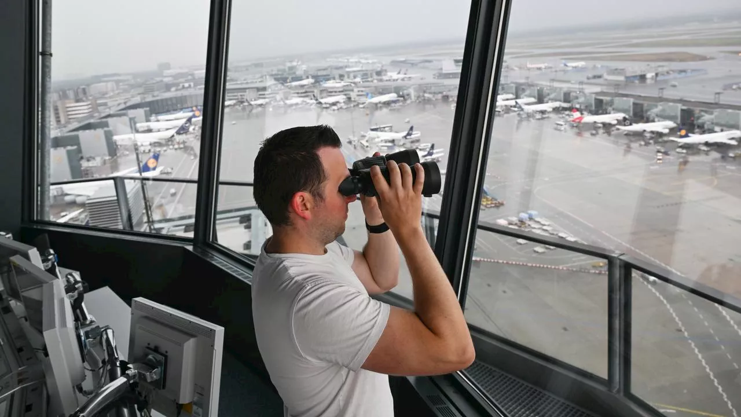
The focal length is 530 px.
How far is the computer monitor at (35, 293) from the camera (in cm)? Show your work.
Endpoints: (10, 257), (53, 328)
Real span: about 26.5 cm
Span in the image = sqrt((53 - 10)^2 + (328 - 257)^2) = 83 px
Distance from the camera = focal length * real span / span in the image = 530 * 26.5 / 83 = 169.2 cm
